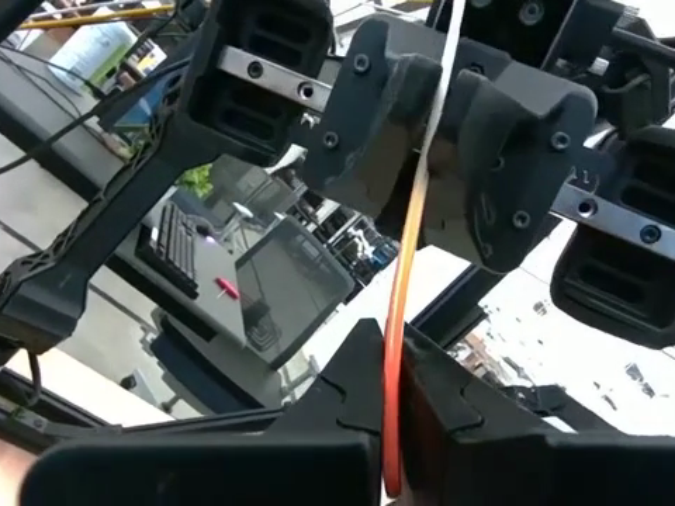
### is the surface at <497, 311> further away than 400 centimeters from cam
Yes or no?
yes

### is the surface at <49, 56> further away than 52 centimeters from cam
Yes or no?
yes

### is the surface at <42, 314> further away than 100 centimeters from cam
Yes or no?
no

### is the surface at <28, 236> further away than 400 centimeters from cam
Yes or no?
no

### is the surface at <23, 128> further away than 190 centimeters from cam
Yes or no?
no

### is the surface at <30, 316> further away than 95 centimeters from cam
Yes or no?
no

